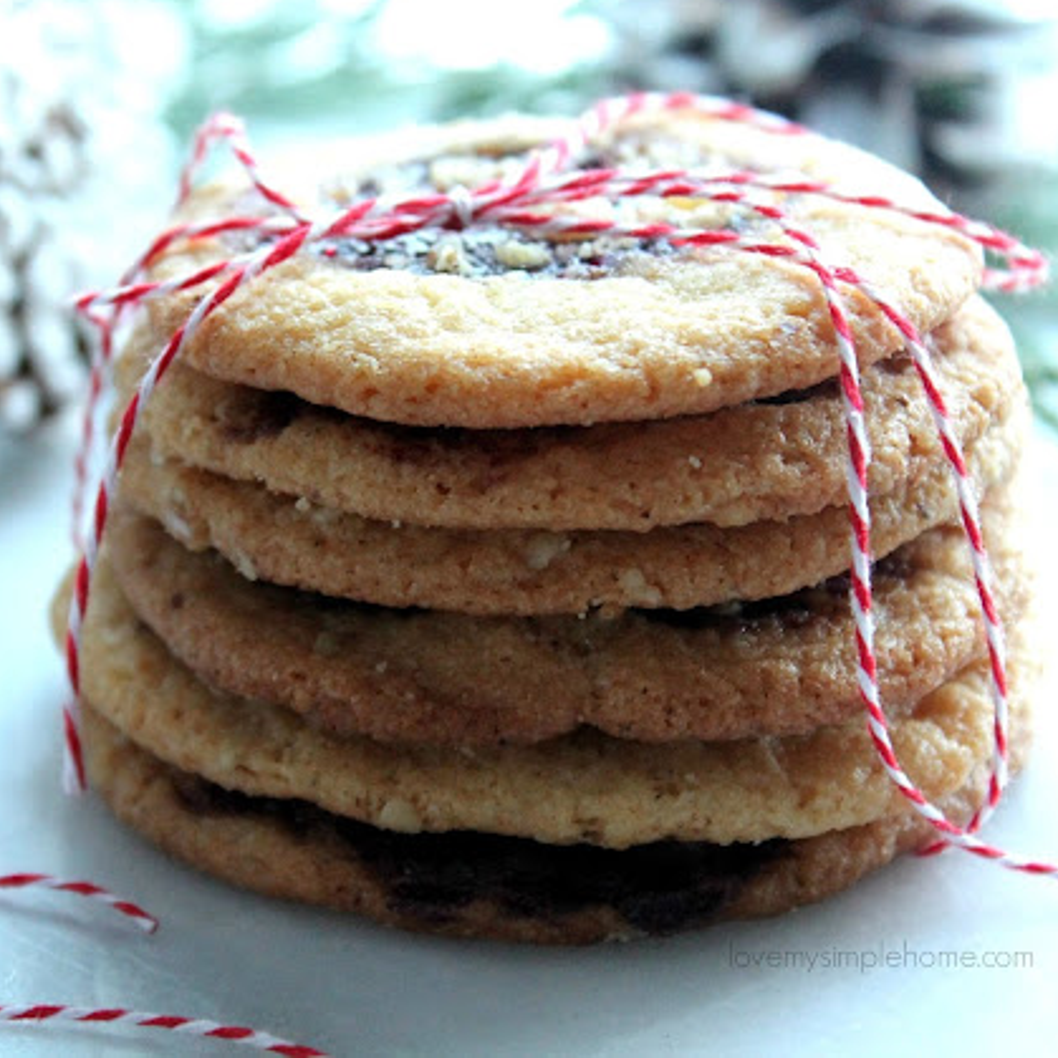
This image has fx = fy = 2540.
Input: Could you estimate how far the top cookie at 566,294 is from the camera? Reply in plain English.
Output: The distance from the camera to the top cookie at 566,294 comes out to 20.4 cm.
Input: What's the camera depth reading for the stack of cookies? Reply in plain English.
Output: Measured from the camera, the stack of cookies is 19.9 cm away.
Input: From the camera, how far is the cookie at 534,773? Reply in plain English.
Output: From the lens, the cookie at 534,773 is about 20.4 cm away.
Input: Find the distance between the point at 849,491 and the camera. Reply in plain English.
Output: The point at 849,491 lies at roughly 19.6 cm from the camera.
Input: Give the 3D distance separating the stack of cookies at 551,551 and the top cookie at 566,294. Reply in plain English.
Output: Measured point to point, the stack of cookies at 551,551 and the top cookie at 566,294 are 2.1 cm apart.
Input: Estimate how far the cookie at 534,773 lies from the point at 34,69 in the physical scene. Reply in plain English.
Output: The distance of the point at 34,69 from the cookie at 534,773 is about 12.2 cm.
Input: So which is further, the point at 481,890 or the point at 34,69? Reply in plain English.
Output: Of the point at 481,890 and the point at 34,69, the one farther from the camera is the point at 34,69.
